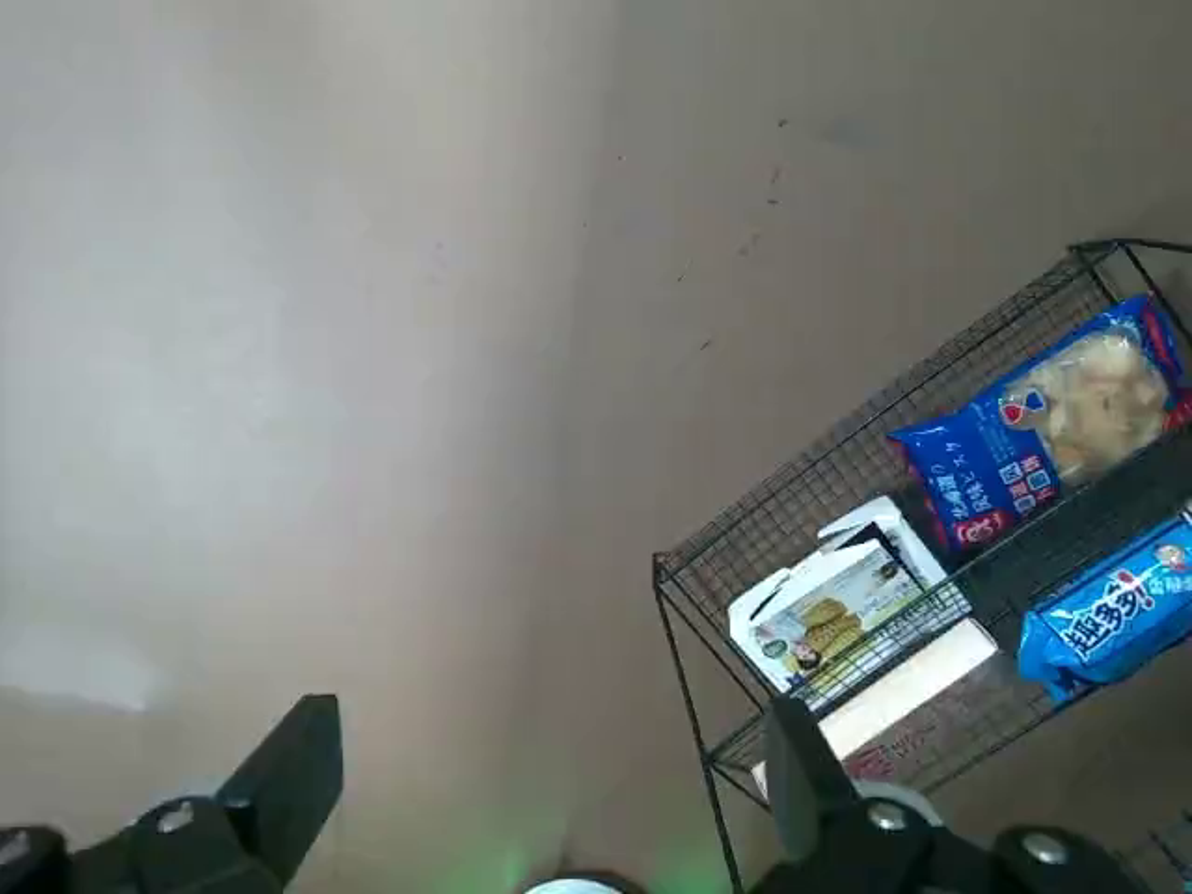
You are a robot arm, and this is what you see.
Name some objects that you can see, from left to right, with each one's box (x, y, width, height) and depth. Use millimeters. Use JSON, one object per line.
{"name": "black wire basket", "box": [654, 240, 538, 650], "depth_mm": 587}
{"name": "white cardboard box", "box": [728, 495, 240, 213], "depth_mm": 536}
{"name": "white cardboard box", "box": [752, 618, 246, 179], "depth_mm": 394}
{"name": "blue snack bag", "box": [888, 294, 295, 255], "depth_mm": 509}
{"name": "blue cookie package", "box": [1019, 516, 173, 184], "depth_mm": 376}

